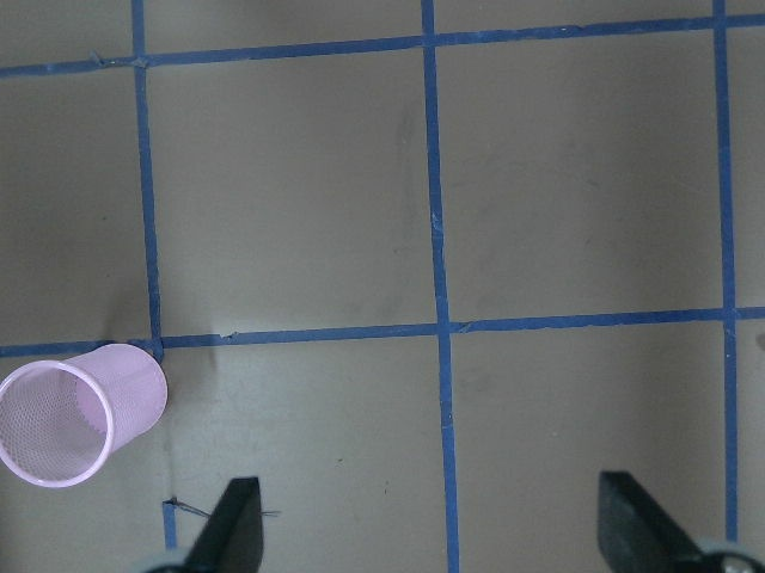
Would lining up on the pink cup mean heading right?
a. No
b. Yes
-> a.
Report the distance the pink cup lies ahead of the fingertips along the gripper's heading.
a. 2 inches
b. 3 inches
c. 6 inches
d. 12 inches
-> d.
